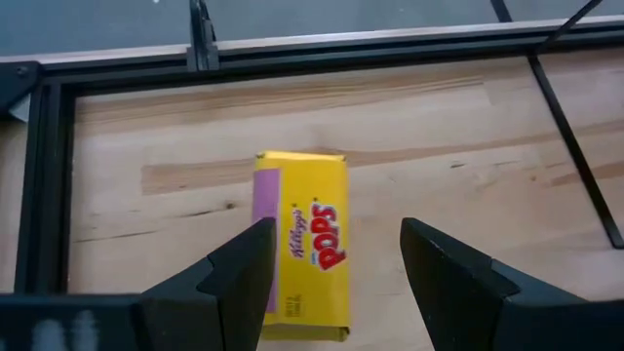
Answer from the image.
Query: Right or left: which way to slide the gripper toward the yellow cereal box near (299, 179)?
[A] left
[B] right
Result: A
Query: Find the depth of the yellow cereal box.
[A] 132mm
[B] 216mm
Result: A
